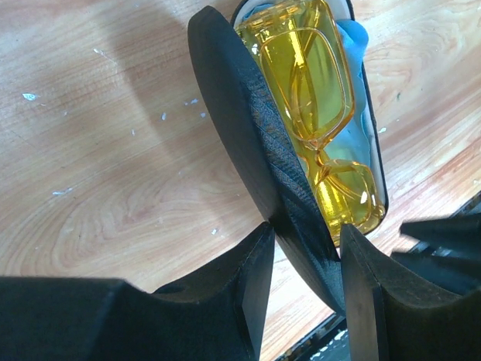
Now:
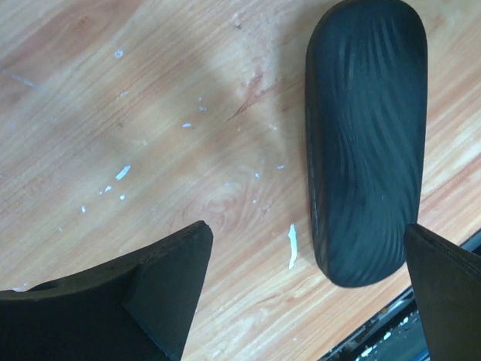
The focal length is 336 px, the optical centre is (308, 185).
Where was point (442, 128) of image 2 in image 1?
[438, 128]
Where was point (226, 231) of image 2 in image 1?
hidden
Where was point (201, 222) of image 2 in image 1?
moved
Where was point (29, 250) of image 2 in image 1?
[93, 148]
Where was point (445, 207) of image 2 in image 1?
[425, 198]
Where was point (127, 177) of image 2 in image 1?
hidden
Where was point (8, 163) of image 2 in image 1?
[115, 42]
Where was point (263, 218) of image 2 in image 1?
hidden
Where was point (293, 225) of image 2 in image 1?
hidden
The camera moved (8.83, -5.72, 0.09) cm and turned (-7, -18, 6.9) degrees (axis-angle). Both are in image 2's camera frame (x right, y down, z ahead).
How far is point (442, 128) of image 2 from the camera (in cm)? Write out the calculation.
Same point in image 1: (438, 128)
Lens distortion: small
With the camera's turn undone = (438, 128) rotated by (7, 18, -6.9) degrees = (576, 42)
Shift in x = 576 - 442 = 134 px
Pixels from centre = 576 - 308 = 268 px
Depth = (focal length * move right - pixels from centre * move ahead) / shift = (336 * 8.83 - 268 * 0.09) / 134 = (2966.88 - 24.12) / 134 = 2942.76 / 134 = 22.0 cm
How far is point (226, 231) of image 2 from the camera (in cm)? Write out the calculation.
Same point in image 1: hidden, so can't triangulate
Depth ~ 19.3 cm
